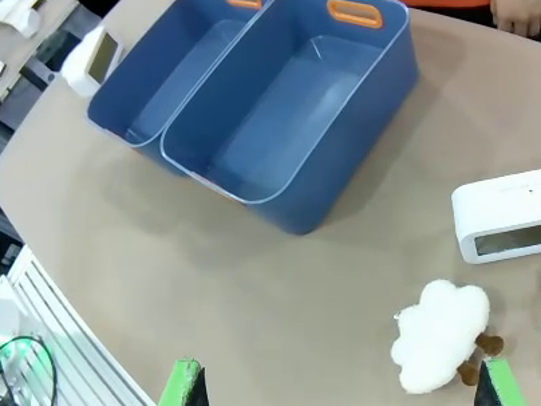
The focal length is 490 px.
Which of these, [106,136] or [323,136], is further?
[106,136]

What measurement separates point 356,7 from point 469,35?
0.474 ft

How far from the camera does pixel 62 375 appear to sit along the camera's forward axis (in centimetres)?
80.1

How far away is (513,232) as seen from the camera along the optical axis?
1.267ft

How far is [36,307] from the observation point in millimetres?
909

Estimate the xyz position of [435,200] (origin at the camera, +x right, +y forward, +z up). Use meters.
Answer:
(0.167, 0.471, 0.004)

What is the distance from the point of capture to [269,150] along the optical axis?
1.941 feet

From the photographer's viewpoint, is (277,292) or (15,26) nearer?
(277,292)

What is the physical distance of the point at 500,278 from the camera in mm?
406

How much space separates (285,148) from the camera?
58.1 centimetres

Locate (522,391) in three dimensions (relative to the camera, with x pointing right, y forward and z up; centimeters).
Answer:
(21.2, 35.0, -15.9)

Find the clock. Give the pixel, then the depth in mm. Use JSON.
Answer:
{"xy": [529, 212], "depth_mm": 353}

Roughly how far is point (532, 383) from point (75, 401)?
2.394 feet

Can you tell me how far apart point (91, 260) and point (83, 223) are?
0.075 metres

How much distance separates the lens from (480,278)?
0.414 m

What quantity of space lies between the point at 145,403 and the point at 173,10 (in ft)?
1.991

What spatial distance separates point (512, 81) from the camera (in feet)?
1.611

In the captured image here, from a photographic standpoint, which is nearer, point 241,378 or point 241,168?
point 241,378
